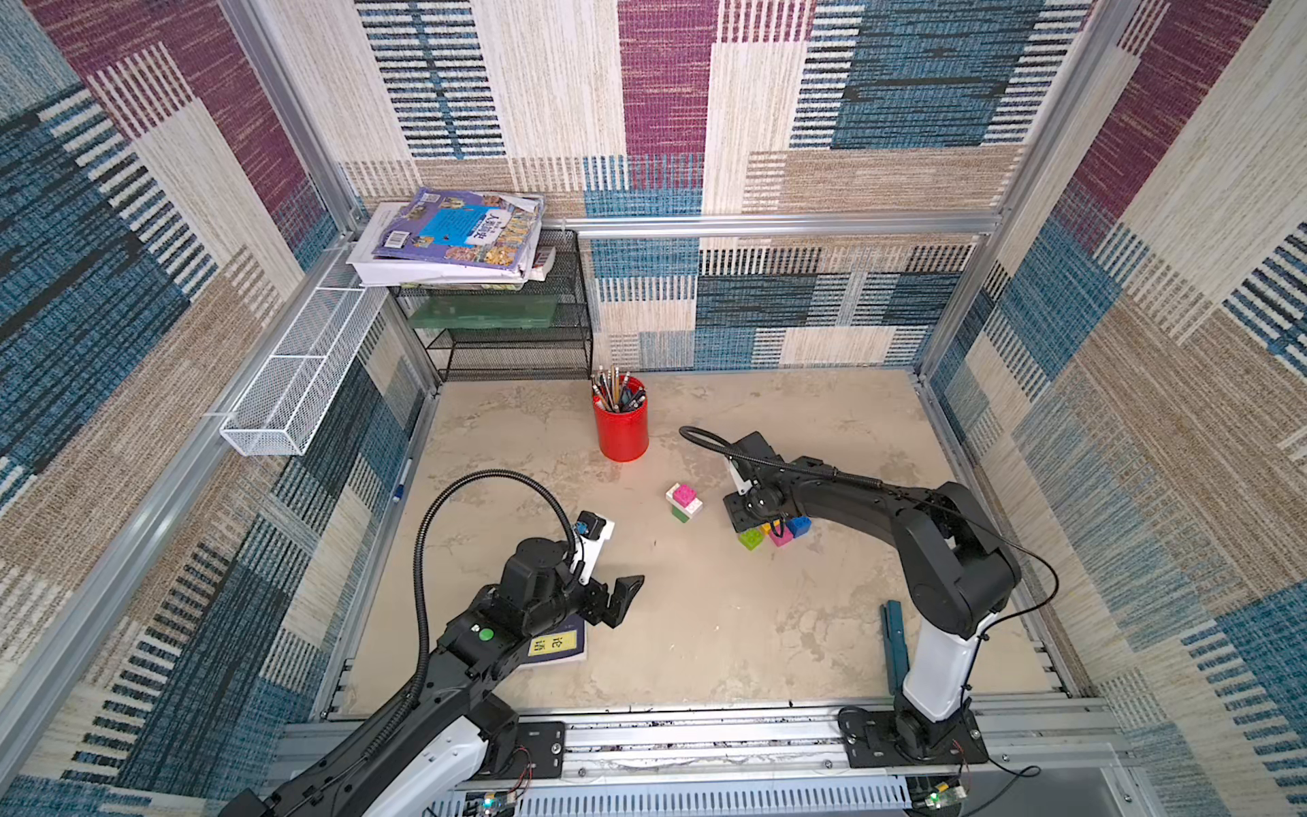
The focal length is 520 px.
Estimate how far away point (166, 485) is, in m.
0.576
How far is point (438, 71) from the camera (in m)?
0.769
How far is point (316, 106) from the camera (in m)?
0.806
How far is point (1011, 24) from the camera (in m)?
0.742
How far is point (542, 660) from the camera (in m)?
0.829
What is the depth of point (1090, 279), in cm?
78.7
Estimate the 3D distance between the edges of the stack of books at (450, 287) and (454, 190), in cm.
20.0
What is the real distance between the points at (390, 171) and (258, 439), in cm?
49.9
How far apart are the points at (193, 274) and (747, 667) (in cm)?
93.5
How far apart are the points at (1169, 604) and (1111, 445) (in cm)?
22.2
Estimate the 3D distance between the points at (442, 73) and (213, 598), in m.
0.791
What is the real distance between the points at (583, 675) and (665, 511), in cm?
31.4
